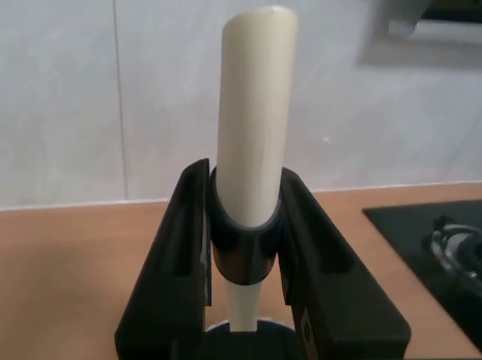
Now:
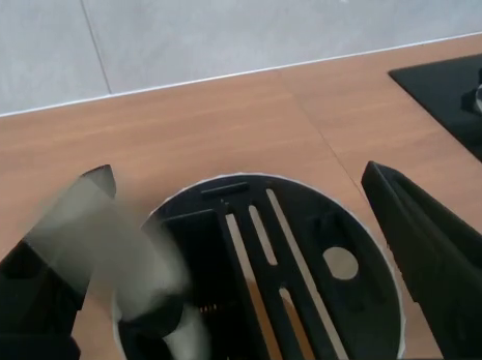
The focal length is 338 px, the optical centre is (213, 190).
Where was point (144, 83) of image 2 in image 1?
[156, 194]
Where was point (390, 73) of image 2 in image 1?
[363, 211]
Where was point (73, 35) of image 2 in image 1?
[106, 152]
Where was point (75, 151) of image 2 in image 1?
[90, 252]
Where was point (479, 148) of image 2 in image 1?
[435, 288]
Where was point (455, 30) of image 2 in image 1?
[415, 179]
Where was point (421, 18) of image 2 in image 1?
[388, 168]
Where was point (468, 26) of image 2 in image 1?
[425, 177]
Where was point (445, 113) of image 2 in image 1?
[407, 252]
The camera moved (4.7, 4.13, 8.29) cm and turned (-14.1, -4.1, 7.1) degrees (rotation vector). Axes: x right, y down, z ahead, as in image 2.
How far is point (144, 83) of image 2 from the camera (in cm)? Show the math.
In image 1: (156, 194)
Lens distortion: small
Corrected for the turn = (156, 194) rotated by (14.1, 4.1, -7.1) degrees = (175, 116)
Disparity in y = 116 - 83 = 33 px
Pixels from centre = 116 - 190 = -74 px
Depth = (focal length * move down - pixels from centre * move ahead) / disparity = (338 * 4.13 - (-74) * 8.29) / 33 = (1395.94 - (-613.46)) / 33 = 2009.4 / 33 = 60.9 cm
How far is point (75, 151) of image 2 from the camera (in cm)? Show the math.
In image 1: (90, 252)
Lens distortion: small
Corrected for the turn = (90, 252) rotated by (14.1, 4.1, -7.1) degrees = (122, 180)
Disparity in x = 122 - 75 = 47 px
Pixels from centre = 122 - 213 = -91 px
Depth = (focal length * move right - pixels from centre * move ahead) / disparity = (338 * 4.7 - (-91) * 8.29) / 47 = (1588.6 - (-754.39)) / 47 = 2342.99 / 47 = 49.9 cm
